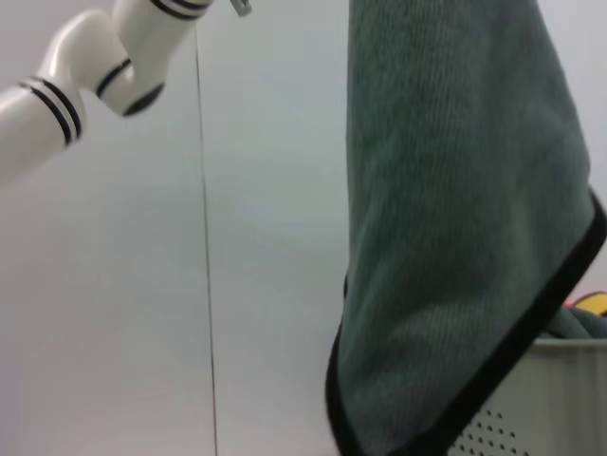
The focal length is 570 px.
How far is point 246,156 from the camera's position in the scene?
0.72m

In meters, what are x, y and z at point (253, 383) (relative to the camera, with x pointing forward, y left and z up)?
(0.709, 0.069, -0.189)

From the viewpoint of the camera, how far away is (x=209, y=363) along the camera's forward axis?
69.6cm

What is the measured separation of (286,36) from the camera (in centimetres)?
74.9

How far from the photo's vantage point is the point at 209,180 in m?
0.71

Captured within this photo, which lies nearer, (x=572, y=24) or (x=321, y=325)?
(x=572, y=24)

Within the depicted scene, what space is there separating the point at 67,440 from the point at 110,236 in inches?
9.14

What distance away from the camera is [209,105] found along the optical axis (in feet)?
2.35

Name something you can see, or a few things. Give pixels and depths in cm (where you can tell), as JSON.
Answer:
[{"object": "box", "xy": [541, 399], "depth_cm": 34.9}, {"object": "white arm segment", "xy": [86, 57]}, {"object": "towel", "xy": [455, 237]}]

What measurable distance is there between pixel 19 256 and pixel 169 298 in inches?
6.68

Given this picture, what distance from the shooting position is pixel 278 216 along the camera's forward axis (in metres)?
0.73

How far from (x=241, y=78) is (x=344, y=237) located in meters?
0.24

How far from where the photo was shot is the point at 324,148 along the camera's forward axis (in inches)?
29.73

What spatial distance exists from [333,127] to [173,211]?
23.6cm

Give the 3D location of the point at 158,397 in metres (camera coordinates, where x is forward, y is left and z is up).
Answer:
(0.677, 0.177, -0.197)

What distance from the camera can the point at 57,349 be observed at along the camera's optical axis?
2.137 ft

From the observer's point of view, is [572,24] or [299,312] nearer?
[572,24]
